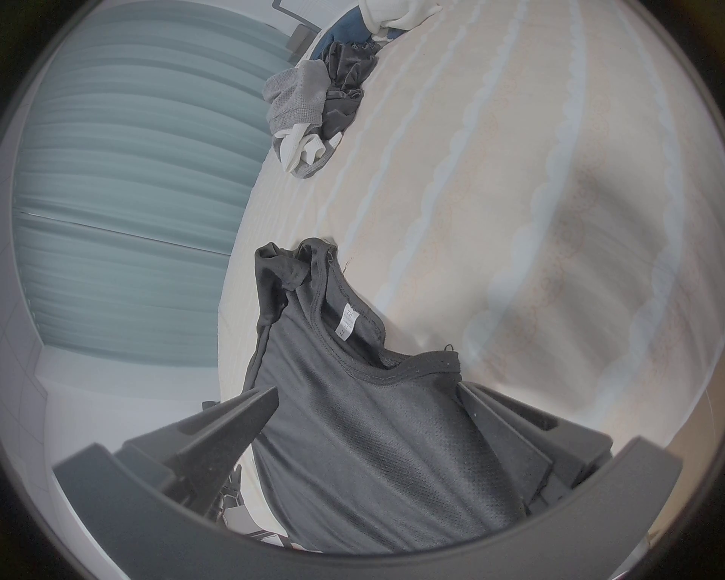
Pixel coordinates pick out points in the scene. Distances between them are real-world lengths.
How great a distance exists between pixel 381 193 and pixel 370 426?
0.659 ft

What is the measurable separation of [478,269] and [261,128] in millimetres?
1600

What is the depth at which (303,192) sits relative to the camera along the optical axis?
31.6 centimetres

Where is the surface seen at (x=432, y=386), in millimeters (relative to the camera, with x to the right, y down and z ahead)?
(39, 53, 98)

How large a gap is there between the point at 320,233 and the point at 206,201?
1.487 meters

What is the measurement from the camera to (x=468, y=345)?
10.3 centimetres

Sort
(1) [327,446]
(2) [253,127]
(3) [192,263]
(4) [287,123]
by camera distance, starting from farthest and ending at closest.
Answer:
(3) [192,263], (2) [253,127], (4) [287,123], (1) [327,446]

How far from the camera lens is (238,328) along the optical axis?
0.574m

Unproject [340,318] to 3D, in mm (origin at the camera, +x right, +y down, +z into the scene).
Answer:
(-20, 27, 186)

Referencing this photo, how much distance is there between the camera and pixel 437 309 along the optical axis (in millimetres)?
121

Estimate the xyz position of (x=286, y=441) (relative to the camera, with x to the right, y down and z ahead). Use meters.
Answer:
(-0.113, 0.229, 0.238)

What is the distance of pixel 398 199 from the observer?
157 mm

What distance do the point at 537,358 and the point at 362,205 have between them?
0.190 metres

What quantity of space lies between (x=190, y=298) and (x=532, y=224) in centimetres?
216.9

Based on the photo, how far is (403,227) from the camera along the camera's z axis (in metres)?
0.150

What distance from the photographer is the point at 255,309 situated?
0.426 m

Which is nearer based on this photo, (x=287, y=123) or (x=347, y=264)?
(x=347, y=264)

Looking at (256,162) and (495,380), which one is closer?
(495,380)

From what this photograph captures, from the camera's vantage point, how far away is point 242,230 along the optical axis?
920 mm

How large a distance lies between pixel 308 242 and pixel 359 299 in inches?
3.86

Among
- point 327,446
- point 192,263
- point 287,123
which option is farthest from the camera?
point 192,263

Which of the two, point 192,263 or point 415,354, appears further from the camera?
point 192,263

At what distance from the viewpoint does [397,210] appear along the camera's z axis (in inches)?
6.16
